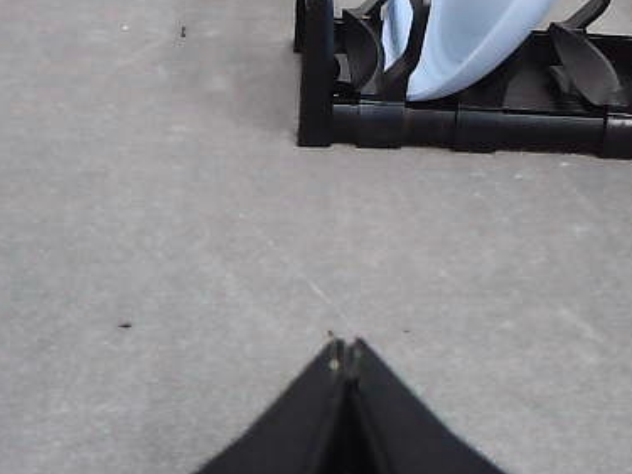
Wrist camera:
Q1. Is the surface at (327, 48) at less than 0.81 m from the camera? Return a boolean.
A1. True

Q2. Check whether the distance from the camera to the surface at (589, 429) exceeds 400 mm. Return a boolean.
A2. False

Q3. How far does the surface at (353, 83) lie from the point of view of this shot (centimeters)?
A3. Roughly 40.1 cm

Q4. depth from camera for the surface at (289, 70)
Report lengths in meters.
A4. Roughly 0.441 m

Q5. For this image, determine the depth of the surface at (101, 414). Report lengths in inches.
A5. Roughly 9.7 in

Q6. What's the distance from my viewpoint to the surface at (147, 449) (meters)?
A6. Roughly 0.239 m

